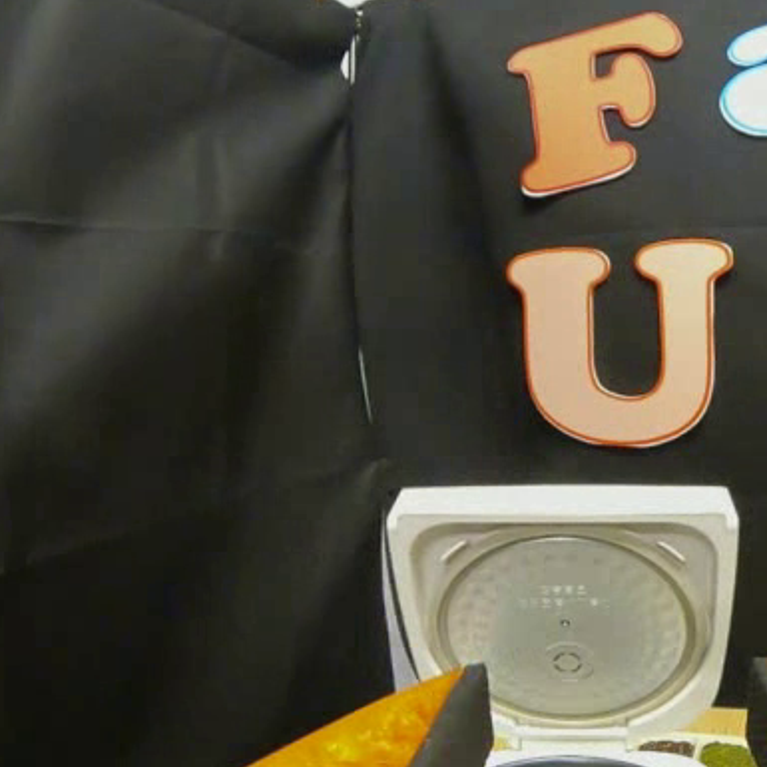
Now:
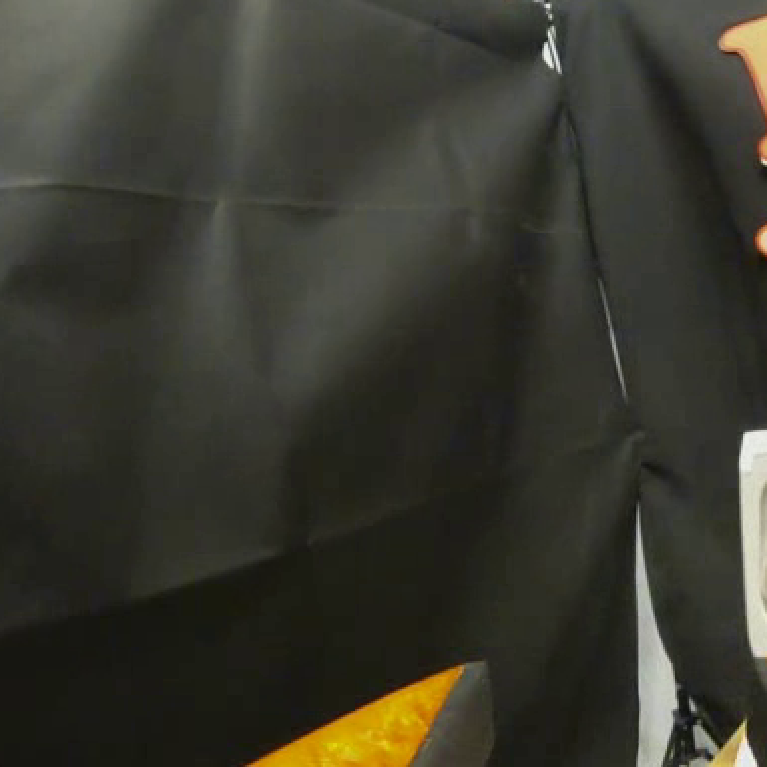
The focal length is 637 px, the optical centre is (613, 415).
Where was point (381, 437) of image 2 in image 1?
[105, 462]
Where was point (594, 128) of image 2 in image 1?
[371, 145]
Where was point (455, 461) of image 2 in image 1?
[180, 487]
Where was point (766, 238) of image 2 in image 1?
[516, 269]
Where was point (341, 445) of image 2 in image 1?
[66, 469]
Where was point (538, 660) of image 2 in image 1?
[278, 687]
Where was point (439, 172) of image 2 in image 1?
[194, 187]
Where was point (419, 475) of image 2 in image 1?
[142, 501]
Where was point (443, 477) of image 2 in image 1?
[167, 503]
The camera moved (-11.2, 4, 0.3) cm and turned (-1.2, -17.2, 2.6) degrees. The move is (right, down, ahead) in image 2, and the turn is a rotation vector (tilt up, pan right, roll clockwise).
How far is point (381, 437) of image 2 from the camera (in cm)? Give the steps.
Same point in image 1: (105, 462)
Lens distortion: too large to triangulate
Depth by eye ≈ 67.4 cm
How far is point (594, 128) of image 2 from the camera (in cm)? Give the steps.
Same point in image 1: (371, 145)
Lens distortion: too large to triangulate
Depth by eye ≈ 104.8 cm
